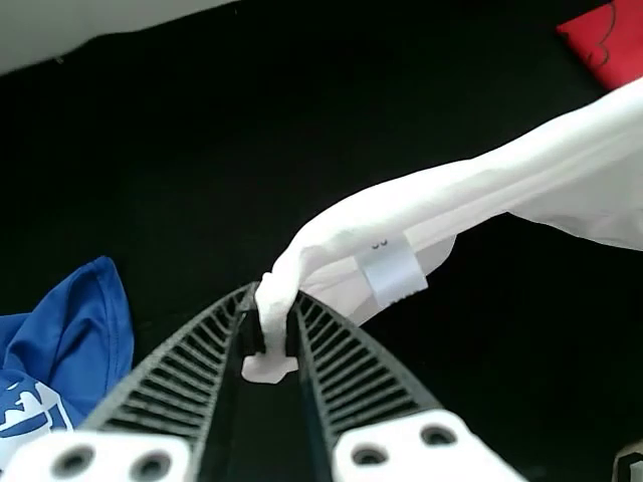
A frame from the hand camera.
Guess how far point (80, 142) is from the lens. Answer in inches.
Roughly 20 inches from the viewpoint.
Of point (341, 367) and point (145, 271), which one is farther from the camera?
Point (145, 271) is the more distant one.
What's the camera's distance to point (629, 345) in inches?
Roughly 14 inches from the viewpoint.
